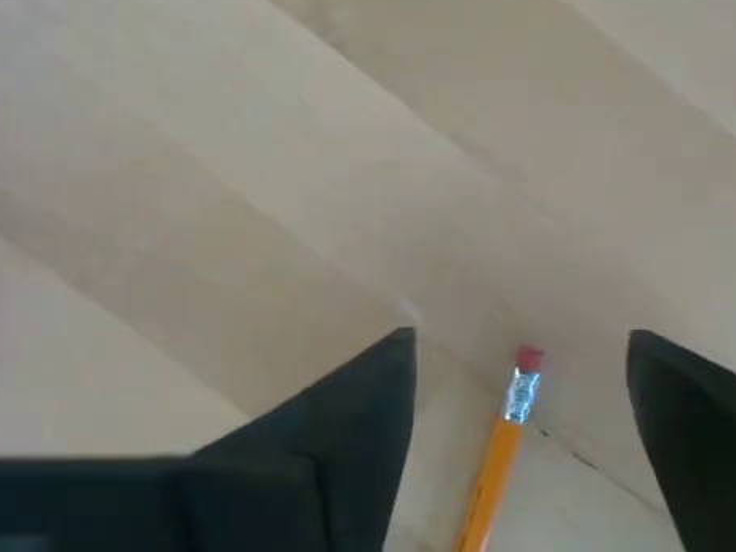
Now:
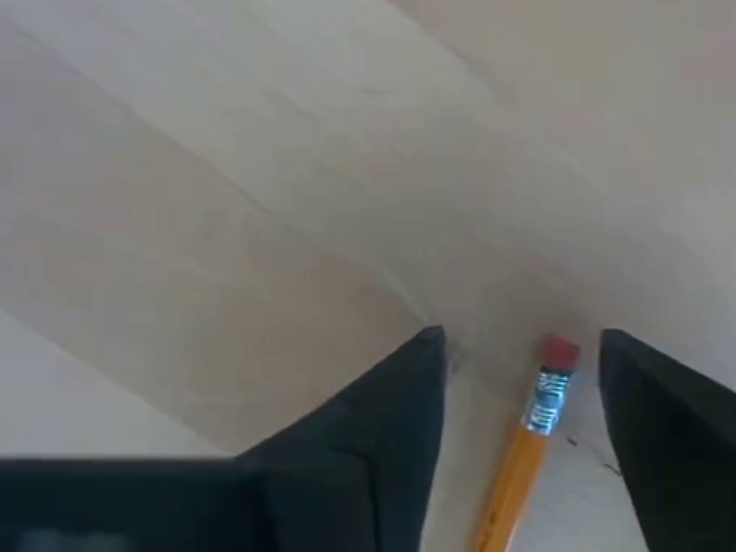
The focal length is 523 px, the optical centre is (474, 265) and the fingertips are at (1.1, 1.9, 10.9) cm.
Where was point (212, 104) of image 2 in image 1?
[275, 177]
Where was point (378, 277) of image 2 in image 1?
[391, 299]
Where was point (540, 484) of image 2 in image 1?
[515, 471]
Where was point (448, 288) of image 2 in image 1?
[445, 307]
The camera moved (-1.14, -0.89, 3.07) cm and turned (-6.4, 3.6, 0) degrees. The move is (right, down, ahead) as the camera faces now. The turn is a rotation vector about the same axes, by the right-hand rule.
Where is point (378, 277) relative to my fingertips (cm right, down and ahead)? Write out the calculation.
Same point in image 1: (391, 299)
Lens distortion: small
Without the rotation = (391, 299) rotated by (6.4, -3.6, 0) degrees = (357, 241)
Parallax in y = 241 - 277 = -36 px
Pixels from centre = 241 - 265 = -24 px
Depth = (focal length × move down - pixels from centre × move ahead) / parallax = (523 × (-0.89) - (-24) × 3.07) / (-36) = (-465.47 - (-73.68)) / (-36) = -391.79 / (-36) = 10.9 cm
Right of the camera = (x - centre x) × depth / focal length = (378 - 474) × 10.9 / 523 = -2.0 cm
Down from the camera = (y - centre y) × depth / focal length = (277 - 265) × 10.9 / 523 = 0.3 cm
From the fingertips = (right, down, depth) - fingertips = (-2.0, 0.3, 10.9) - (1.1, 1.9, 10.9) = (-3.1, -1.6, 0.0) cm
Between the fingers? maybe
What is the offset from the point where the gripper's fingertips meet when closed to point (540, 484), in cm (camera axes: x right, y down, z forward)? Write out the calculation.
Same point in image 1: (515, 471)
Lens distortion: small
Without the rotation = (515, 471) rotated by (6.4, -3.6, 0) degrees = (481, 406)
Parallax in y = 406 - 484 = -78 px
Pixels from centre = 406 - 265 = 141 px
Depth = (focal length × move down - pixels from centre × move ahead) / parallax = (523 × (-0.89) - 141 × 3.07) / (-78) = (-465.47 - 432.87) / (-78) = -898.34 / (-78) = 11.5 cm
Right of the camera = (x - centre x) × depth / focal length = (540 - 474) × 11.5 / 523 = 1.5 cm
Down from the camera = (y - centre y) × depth / focal length = (484 - 265) × 11.5 / 523 = 4.8 cm
From the fingertips = (right, down, depth) - fingertips = (1.5, 4.8, 11.5) - (1.1, 1.9, 10.9) = (0.4, 2.9, 0.6) cm
Between the fingers? no
